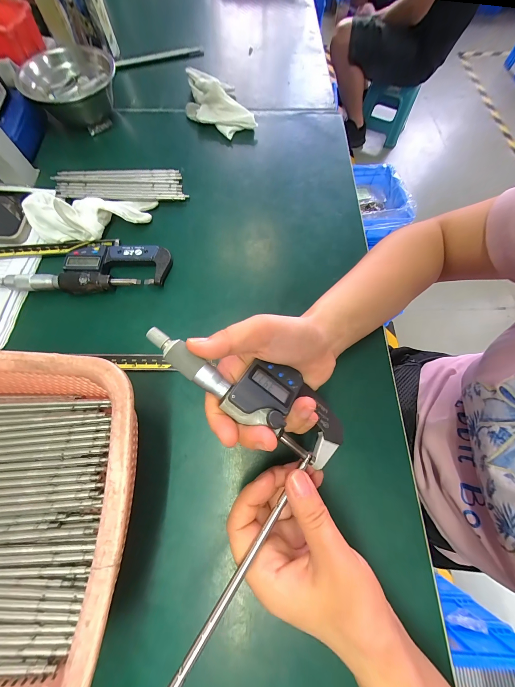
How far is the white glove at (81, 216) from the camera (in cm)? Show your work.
Edges: (21, 206), (151, 220)
Real size ≈ 15.4 cm
Size in the image = √((151 - 21)² + (220 - 206)²) = 131 px
Focal length ≈ 240 px
Depth = focal length · real size / size in the image = 240 · 15.4 / 131 = 28.2 cm
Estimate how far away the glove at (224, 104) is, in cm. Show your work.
Edges: (186, 68), (255, 128)
Real size ≈ 13.9 cm
Size in the image = √((255 - 186)² + (128 - 68)²) = 91 px
Depth = focal length · real size / size in the image = 240 · 13.9 / 91 = 36.7 cm
